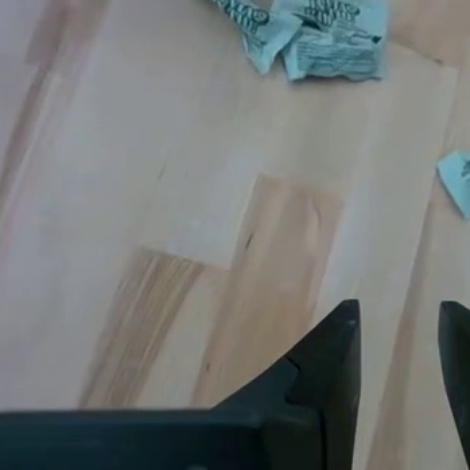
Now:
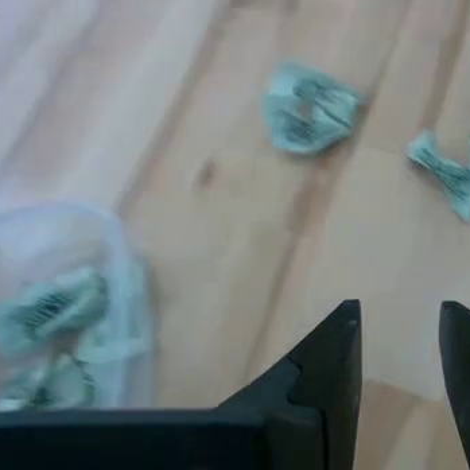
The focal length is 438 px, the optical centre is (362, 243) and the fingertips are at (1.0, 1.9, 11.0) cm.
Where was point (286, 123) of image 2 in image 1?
out of view
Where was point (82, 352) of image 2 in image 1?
out of view
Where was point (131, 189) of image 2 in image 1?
out of view
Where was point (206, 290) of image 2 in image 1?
out of view
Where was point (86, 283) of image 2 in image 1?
out of view
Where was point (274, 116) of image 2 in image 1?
out of view
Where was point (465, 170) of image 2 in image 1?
[263, 12]
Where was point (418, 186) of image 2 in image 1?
[207, 25]
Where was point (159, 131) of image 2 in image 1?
out of view
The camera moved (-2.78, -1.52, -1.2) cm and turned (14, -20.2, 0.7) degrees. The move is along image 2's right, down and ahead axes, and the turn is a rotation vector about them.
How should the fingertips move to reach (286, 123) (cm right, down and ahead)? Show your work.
Match in image 1: out of view, so can't triangulate
Depth ≈ 26.1 cm
Right of the camera = (x - centre x) × depth / focal length = (286 - 362) × 26.1 / 438 = -4.5 cm
Down from the camera = (y - centre y) × depth / focal length = (123 - 243) × 26.1 / 438 = -7.2 cm
From the fingertips = (right, down, depth) - fingertips = (-4.5, -7.2, 26.1) - (1.0, 1.9, 11.0) = (-5.5, -9.1, 15.1) cm
If I closed now, would that point be between the fingertips? no
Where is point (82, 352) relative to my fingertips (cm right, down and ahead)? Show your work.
Match in image 1: out of view, so can't triangulate
Depth ≈ 21.6 cm
Right of the camera ≈ -14.0 cm
Down from the camera ≈ 5.4 cm
From the fingertips = (right, down, depth) - fingertips = (-14.0, 5.4, 21.6) - (1.0, 1.9, 11.0) = (-15.0, 3.5, 10.6) cm
If I closed now, would that point be between the fingertips? no
